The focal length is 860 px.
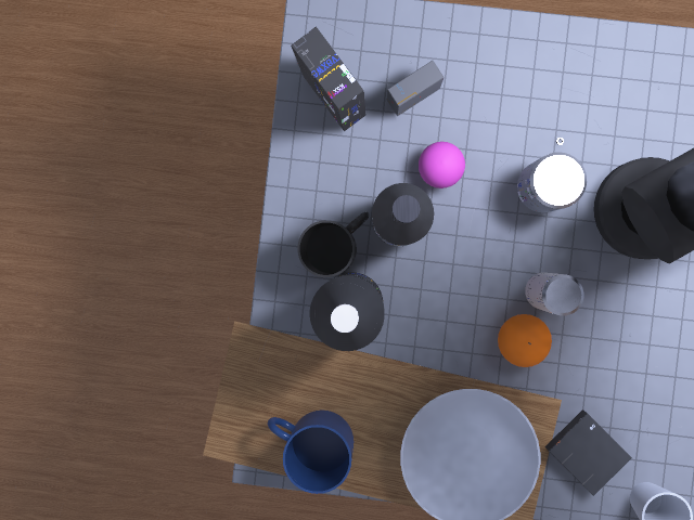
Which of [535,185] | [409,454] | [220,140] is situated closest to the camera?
[535,185]

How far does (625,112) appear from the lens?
1.22 metres

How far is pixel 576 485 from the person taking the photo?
122.8 centimetres

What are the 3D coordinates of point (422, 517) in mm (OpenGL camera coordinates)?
(190, -649, -2164)

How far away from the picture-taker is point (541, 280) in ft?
3.74

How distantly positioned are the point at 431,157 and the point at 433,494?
1.546ft

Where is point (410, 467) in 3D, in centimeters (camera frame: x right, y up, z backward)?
(8.8, -29.0, -119.8)

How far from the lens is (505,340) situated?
117.5 cm

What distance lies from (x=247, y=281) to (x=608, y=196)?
1.17m

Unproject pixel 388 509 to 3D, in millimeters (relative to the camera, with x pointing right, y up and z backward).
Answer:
(105, -631, -2167)

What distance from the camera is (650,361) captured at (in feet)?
4.01

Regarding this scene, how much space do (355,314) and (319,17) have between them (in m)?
0.52

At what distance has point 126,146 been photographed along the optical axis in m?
2.19

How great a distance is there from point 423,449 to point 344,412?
0.12m

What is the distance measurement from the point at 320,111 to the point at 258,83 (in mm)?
980

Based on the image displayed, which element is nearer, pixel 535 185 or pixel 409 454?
pixel 535 185

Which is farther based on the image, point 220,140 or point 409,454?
point 220,140

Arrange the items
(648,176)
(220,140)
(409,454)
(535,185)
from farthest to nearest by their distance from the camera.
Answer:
(220,140), (409,454), (535,185), (648,176)

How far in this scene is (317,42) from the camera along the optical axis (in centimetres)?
104.8

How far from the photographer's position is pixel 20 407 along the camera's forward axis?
2.20 m

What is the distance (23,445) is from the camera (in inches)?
86.54

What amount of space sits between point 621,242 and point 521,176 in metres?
0.17
